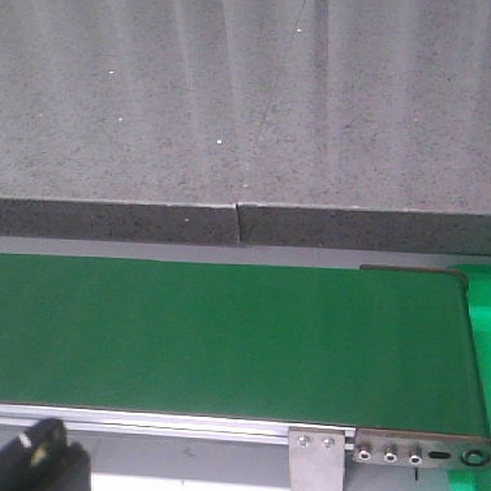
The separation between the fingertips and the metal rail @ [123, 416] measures 12 inches.
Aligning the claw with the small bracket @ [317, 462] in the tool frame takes 1 inch to the right and 7 inches down.
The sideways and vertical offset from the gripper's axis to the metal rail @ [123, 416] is 4 inches left and 6 inches down.
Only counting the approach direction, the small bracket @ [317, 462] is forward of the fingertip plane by 9 inches.
